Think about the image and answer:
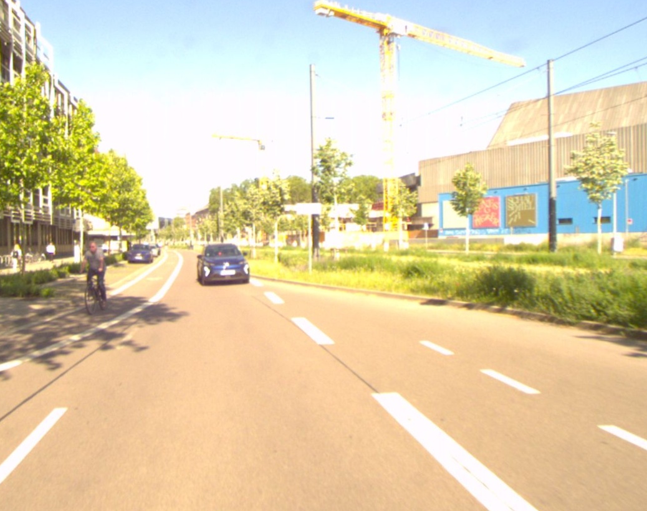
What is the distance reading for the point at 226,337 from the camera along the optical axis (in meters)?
10.1

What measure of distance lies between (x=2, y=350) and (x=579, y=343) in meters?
9.19

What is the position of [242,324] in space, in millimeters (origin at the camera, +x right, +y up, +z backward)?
(-1821, -1437, -11654)

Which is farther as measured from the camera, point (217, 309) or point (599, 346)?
point (217, 309)

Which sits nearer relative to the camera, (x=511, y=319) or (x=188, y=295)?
(x=511, y=319)

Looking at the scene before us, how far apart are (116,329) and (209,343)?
2.74m

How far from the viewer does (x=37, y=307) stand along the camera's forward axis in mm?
14372

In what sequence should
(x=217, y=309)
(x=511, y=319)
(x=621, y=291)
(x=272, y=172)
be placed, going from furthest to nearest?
(x=272, y=172) → (x=217, y=309) → (x=511, y=319) → (x=621, y=291)

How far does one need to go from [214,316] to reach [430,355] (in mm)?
6029

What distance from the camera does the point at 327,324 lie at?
11.6 meters

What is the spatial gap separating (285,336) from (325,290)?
826 centimetres

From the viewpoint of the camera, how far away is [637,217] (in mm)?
74373

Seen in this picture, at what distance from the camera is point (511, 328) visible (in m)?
10.9

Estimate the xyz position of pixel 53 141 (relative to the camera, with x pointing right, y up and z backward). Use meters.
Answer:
(-10.99, 4.61, -21.00)

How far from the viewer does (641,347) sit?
895 centimetres

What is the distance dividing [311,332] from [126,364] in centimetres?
374

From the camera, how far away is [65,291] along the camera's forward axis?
19.8 m

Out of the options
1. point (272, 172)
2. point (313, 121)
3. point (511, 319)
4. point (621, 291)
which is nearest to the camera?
point (621, 291)

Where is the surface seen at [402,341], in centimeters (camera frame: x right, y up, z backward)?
(111, -139, -962)

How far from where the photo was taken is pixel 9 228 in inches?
1487

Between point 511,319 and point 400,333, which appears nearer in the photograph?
point 400,333

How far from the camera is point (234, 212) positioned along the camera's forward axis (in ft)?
182

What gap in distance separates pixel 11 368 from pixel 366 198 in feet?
169
